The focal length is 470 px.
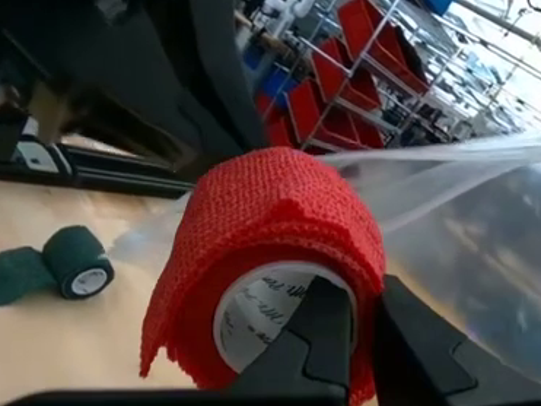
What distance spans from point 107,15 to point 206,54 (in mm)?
28

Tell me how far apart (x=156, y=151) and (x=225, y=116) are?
0.084 ft

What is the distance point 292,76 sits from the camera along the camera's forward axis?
3311mm

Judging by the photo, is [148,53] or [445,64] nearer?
[148,53]

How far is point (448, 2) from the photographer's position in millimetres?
2902

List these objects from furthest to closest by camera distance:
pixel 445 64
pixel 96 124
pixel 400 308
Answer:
pixel 445 64
pixel 96 124
pixel 400 308

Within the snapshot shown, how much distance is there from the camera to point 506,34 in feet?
11.931

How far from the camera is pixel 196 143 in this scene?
144 millimetres

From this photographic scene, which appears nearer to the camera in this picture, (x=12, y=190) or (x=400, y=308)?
(x=400, y=308)

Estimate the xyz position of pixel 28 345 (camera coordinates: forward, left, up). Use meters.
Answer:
(0.372, 0.182, -0.108)

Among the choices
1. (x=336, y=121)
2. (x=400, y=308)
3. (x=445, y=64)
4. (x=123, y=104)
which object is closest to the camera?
(x=400, y=308)

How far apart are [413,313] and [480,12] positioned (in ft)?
14.174

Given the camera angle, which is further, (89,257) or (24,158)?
(24,158)

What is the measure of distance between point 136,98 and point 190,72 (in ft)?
0.082

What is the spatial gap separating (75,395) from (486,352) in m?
0.054

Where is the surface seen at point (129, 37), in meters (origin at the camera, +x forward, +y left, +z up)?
(0.127, 0.036, 0.043)

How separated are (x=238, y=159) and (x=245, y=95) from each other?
0.043 meters

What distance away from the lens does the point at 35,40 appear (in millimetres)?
119

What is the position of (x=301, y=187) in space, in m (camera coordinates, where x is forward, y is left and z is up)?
(0.100, -0.007, 0.003)

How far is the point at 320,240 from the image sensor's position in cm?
9.0

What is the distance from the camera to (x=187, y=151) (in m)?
0.146

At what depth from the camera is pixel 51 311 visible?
0.411 metres

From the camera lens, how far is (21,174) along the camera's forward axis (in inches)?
21.09
